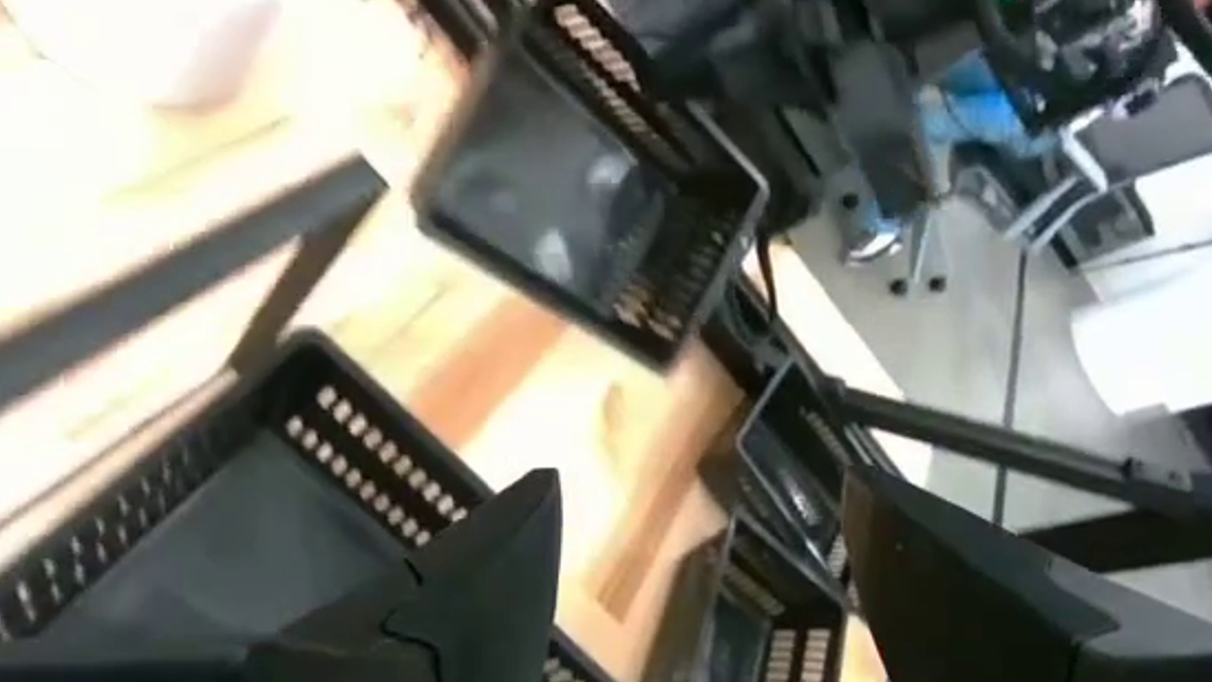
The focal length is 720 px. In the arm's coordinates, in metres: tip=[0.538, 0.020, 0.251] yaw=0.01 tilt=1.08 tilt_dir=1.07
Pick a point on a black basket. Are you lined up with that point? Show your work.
Black basket: at (749, 645)
Going straight down, the gripper lands at: (219, 671)
Offset right in the image ≈ 0.305 m
Offset up in the image ≈ 0.043 m
Image right, in the arm's axes = (cos(yaw), sin(yaw)) = (cos(0.01), sin(0.01)) = (1.000, 0.010)
Image up, in the arm's axes = (-sin(yaw), cos(yaw)) = (-0.010, 1.000)
Move = offset right · image right + offset up · image up = 0.305 · (1.000, 0.010) + 0.043 · (-0.010, 1.000) = (0.305, 0.046) m
New position = tip + move = (0.538, 0.020) + (0.305, 0.046) = (0.843, 0.066) m
Length of the move = √(0.305² + 0.046²) = 0.308 m
Lined up (within 0.02 m)? 0.308 ≥ 0.02, so no
